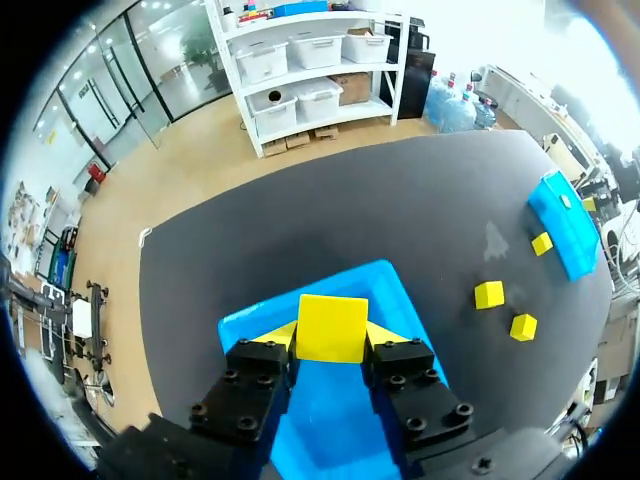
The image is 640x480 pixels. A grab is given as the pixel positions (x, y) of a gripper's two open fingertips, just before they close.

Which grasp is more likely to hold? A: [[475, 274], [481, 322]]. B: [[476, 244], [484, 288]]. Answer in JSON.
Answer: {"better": "A", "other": "finger_hits_object"}

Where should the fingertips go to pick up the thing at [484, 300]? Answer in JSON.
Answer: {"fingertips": [[483, 279], [489, 316]]}

